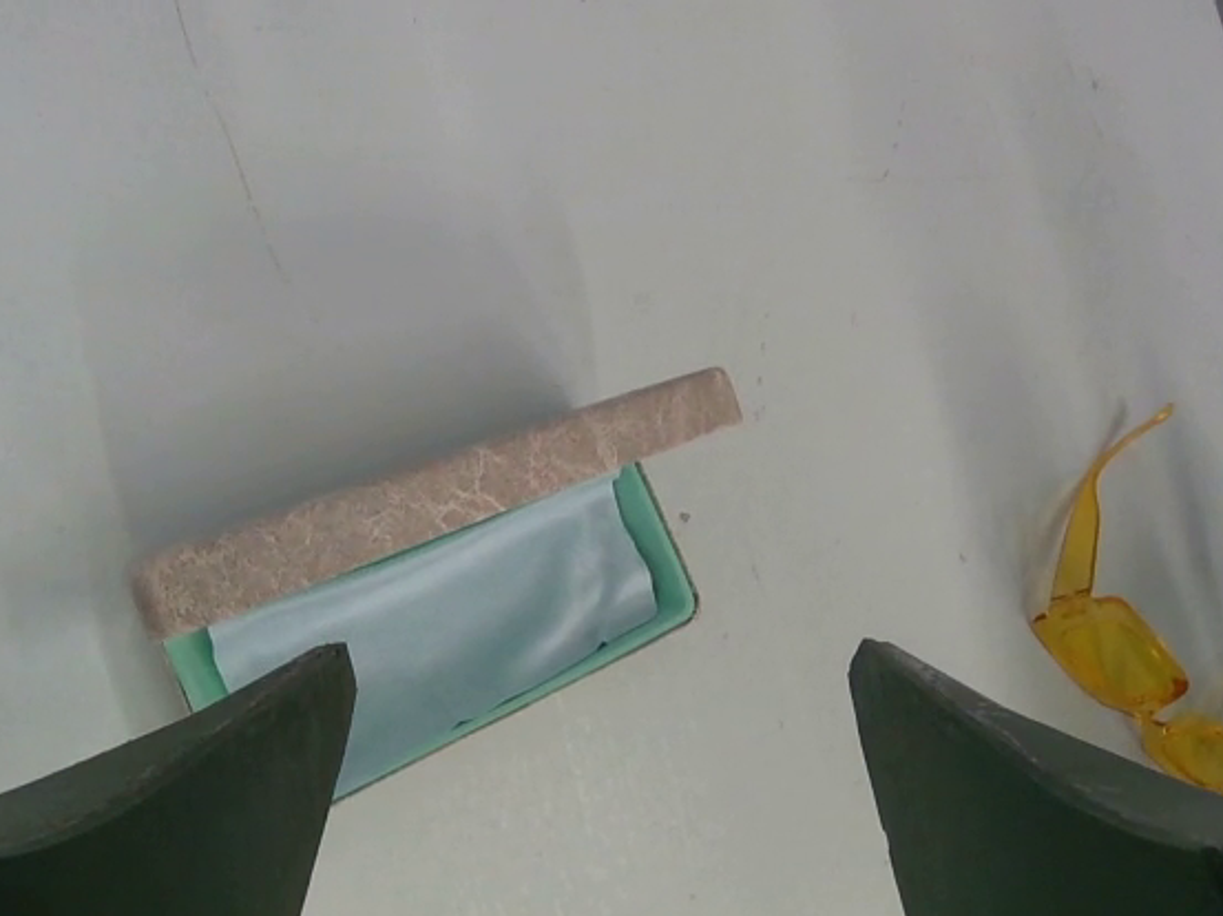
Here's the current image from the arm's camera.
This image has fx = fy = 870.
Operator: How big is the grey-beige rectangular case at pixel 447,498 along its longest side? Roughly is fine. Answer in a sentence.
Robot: I make the grey-beige rectangular case at pixel 447,498 about 16 cm.
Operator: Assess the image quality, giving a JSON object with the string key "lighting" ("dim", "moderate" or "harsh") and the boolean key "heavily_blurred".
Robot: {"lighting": "moderate", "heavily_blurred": false}
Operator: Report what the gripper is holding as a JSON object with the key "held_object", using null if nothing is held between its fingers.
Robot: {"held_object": null}
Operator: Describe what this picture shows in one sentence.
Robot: An open brownish case with a green interior and a pale blue cloth inside lies on a light grey surface, with yellow-orange glasses at the right and two dark gripper fingers at the bottom.
